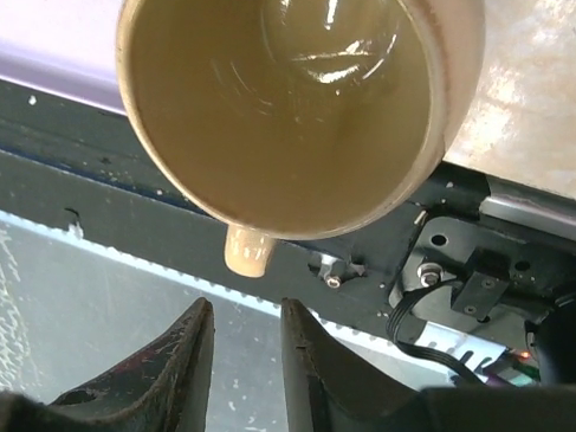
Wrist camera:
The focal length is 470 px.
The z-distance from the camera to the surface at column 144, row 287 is 31cm.
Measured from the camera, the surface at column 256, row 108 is 16cm away.
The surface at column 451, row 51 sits 10cm from the camera.
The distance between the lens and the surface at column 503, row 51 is 18cm.
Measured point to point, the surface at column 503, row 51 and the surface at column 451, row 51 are 9cm apart.
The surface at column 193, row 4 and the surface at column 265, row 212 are 6cm apart.
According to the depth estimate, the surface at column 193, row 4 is 13cm from the camera.
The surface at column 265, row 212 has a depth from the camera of 14cm.
